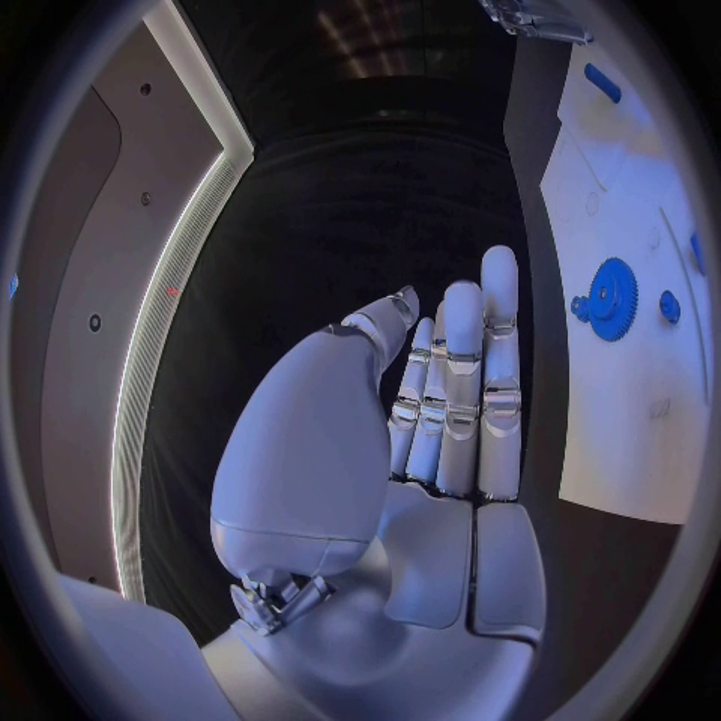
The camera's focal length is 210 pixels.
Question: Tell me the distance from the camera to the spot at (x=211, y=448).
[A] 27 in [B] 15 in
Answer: A

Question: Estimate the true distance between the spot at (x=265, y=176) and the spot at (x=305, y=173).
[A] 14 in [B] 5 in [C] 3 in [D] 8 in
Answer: A

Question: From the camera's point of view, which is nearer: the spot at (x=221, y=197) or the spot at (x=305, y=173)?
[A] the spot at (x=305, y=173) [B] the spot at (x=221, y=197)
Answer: A

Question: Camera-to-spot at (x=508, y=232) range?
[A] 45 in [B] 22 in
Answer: B

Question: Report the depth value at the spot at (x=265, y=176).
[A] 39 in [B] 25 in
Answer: A

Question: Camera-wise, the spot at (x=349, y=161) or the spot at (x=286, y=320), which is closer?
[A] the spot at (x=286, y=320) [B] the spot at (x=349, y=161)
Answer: A

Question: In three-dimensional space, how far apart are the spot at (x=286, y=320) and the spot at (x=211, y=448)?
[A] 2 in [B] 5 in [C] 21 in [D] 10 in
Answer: C

